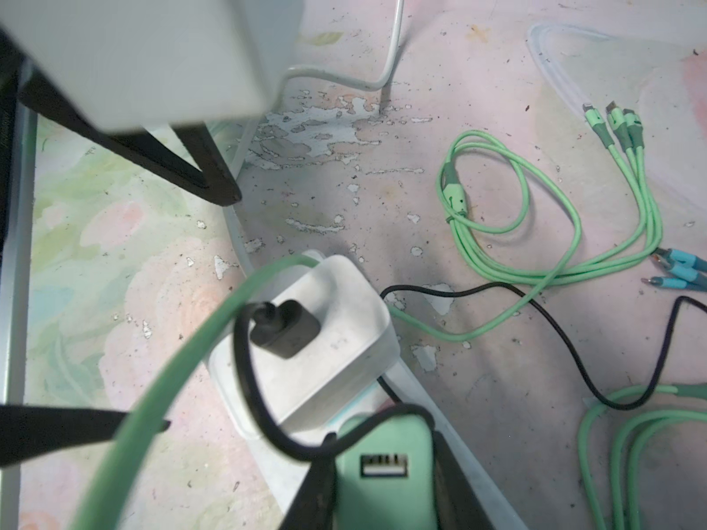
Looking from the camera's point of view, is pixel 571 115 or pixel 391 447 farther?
pixel 571 115

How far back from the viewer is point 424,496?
7.1cm

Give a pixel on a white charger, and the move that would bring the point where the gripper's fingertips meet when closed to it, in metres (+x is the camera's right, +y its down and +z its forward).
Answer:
[343,316], offset (-0.010, -0.039, 0.000)

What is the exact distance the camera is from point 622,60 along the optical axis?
0.772 ft

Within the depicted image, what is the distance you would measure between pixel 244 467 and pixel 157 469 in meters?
0.05

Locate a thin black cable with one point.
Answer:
[547,316]

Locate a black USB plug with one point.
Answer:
(287, 335)

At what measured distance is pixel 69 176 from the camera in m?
0.25

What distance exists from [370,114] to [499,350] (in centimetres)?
18.8

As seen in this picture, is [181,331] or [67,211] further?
[67,211]

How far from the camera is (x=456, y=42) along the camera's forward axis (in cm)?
26.0

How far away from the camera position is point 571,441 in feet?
0.48

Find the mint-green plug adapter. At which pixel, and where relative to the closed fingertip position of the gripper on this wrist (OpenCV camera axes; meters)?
[385, 486], offset (0.000, -0.002, -0.020)

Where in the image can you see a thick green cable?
(168, 390)

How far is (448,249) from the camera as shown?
0.19 meters

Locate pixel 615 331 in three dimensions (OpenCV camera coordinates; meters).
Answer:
(0.155, 0.037, 0.162)

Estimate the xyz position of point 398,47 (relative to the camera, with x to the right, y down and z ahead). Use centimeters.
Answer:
(4.1, -17.7, 26.5)

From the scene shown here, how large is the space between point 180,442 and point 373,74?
0.910 feet

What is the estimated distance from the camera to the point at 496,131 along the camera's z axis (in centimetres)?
22.1

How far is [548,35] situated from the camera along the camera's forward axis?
0.25 metres

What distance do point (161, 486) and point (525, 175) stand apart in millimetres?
283

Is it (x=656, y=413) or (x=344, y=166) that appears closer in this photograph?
(x=656, y=413)
